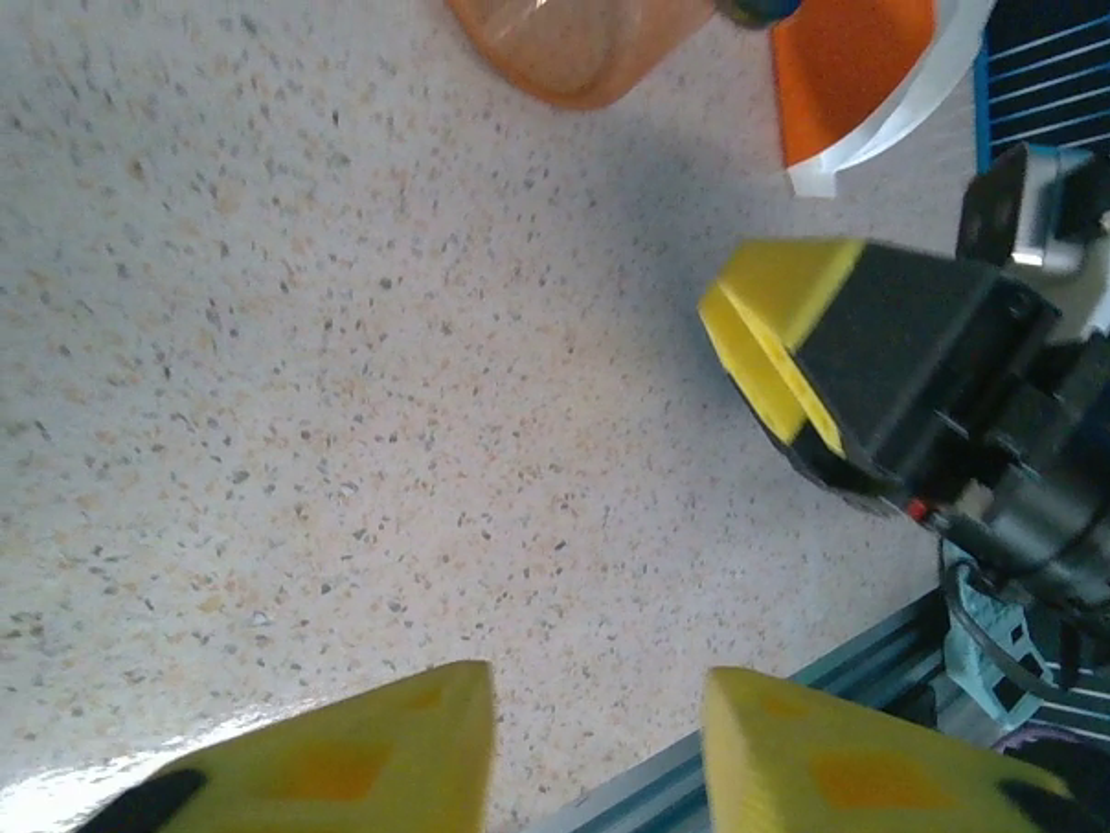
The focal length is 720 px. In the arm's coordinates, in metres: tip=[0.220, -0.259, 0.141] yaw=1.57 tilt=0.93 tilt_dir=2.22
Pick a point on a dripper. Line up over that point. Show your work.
Dripper: pixel (579, 46)
Where the gripper would land: (234, 583)
Offset right in the image ≈ 0.117 m
Offset up in the image ≈ 0.189 m
Image right, in the arm's axes = (cos(yaw), sin(yaw)) = (cos(1.57), sin(1.57)) = (0.001, 1.000)
Image up, in the arm's axes = (-sin(yaw), cos(yaw)) = (-1.000, 0.001)
Move = offset right × image right + offset up × image up = 0.117 × (0.001, 1.000) + 0.189 × (-1.000, 0.001) = (-0.189, 0.117) m
New position = tip + move = (0.220, -0.259) + (-0.189, 0.117) = (0.031, -0.142) m
Length of the move = √((-0.189)² + 0.117²) = 0.222 m
Already lined up (within 0.02 m)? 0.222 ≥ 0.02, so no
